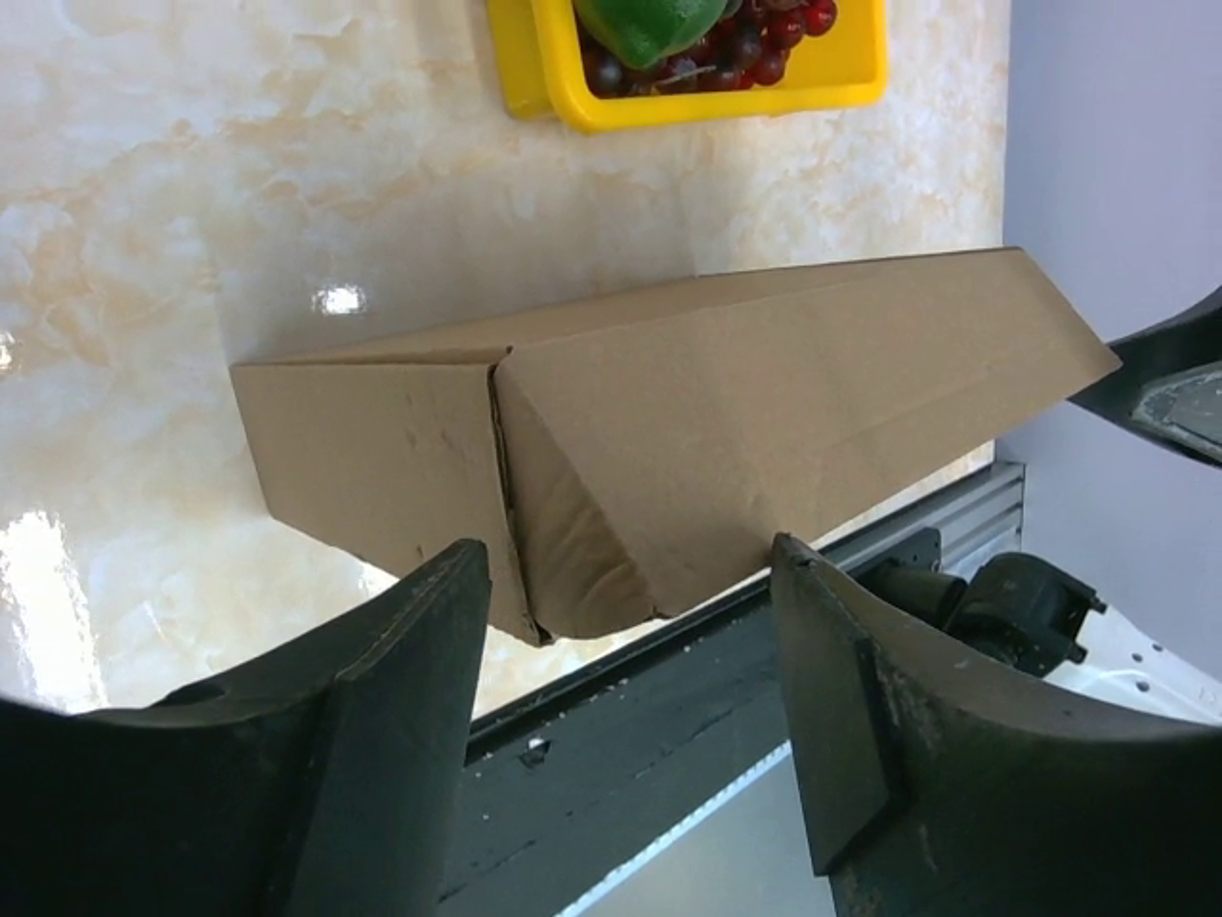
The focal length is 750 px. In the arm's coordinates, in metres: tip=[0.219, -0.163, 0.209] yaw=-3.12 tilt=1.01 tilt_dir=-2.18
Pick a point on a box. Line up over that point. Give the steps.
Box: at (625, 440)
Going straight down, the gripper lands at: (625, 555)
Gap right in the picture ~ 0.002 m
Gap up in the picture ~ 0.023 m
Picture right, in the arm's axes = (cos(yaw), sin(yaw)) = (cos(-3.12), sin(-3.12)) = (-1.000, -0.022)
Picture up, in the arm's axes = (-sin(yaw), cos(yaw)) = (0.022, -1.000)
Move = gap right * picture right + gap up * picture up = 0.002 * (-1.000, -0.022) + 0.023 * (0.022, -1.000) = (-0.001, -0.023) m
Target = tip + move = (0.219, -0.163) + (-0.001, -0.023) = (0.218, -0.186) m
Distance to move = sqrt((-0.001)**2 + (-0.023)**2) = 0.023 m
Lined up before the move (within 0.02 m)? 0.023 >= 0.02, so no
